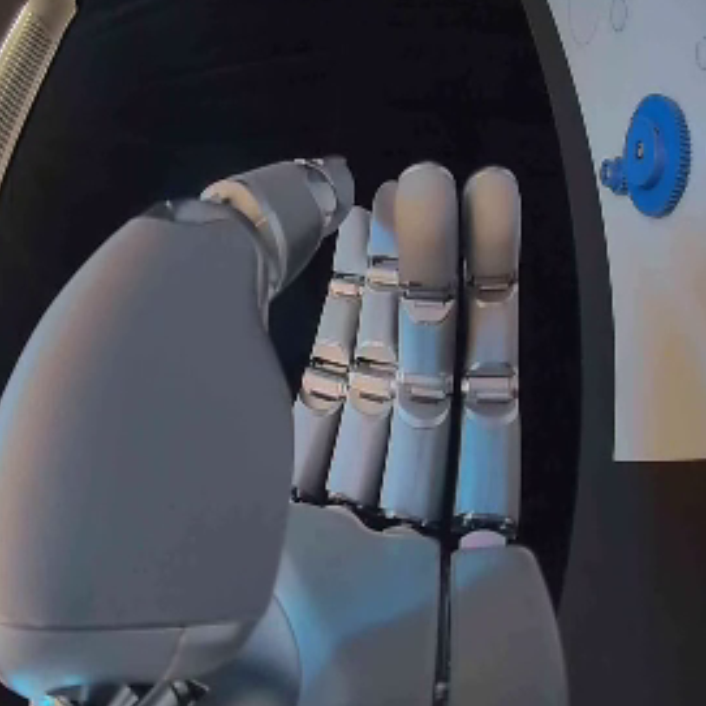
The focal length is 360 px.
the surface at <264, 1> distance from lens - 736 mm.
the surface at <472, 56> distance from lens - 636 mm.
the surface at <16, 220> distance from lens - 843 mm.
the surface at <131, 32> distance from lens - 822 mm.
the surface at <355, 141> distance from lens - 668 mm.
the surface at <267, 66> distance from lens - 717 mm.
